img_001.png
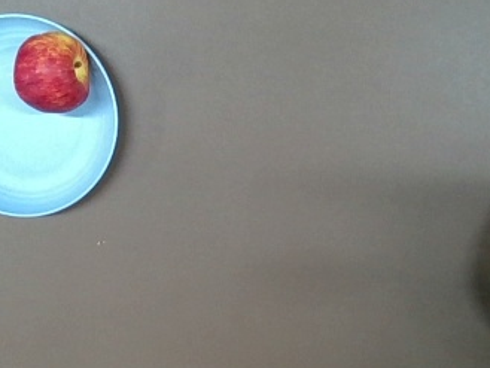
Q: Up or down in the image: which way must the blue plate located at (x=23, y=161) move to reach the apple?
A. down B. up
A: B. up
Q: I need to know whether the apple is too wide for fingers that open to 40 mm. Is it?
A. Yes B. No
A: A. Yes
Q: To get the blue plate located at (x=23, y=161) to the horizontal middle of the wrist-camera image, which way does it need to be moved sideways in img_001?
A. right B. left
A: A. right
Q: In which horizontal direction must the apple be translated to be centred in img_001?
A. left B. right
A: B. right
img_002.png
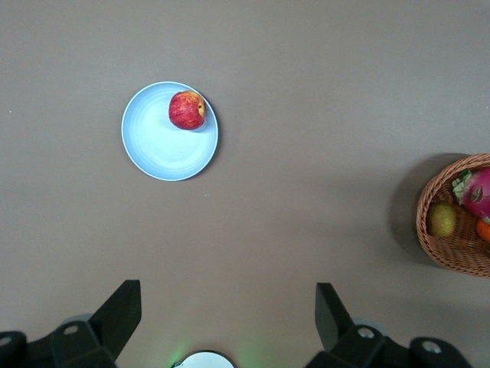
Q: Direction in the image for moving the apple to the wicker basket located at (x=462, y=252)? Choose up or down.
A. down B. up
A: A. down
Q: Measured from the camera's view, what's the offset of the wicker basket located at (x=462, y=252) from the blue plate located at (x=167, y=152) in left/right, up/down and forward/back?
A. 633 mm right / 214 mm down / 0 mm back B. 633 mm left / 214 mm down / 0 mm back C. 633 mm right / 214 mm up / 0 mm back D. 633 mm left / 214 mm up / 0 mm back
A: A. 633 mm right / 214 mm down / 0 mm back
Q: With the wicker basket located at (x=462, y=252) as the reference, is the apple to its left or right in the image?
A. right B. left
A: B. left
